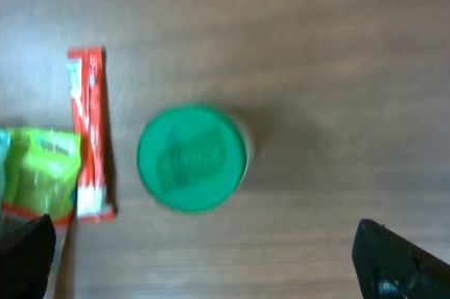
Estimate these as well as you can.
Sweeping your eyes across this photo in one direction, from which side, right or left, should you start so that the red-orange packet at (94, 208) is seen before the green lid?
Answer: left
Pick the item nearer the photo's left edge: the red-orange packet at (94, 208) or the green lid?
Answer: the red-orange packet
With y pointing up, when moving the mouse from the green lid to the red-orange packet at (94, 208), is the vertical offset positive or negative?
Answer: negative
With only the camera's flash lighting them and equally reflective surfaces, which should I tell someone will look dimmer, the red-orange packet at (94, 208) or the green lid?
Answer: the red-orange packet
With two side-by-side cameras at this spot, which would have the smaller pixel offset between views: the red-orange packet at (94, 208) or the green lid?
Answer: the red-orange packet
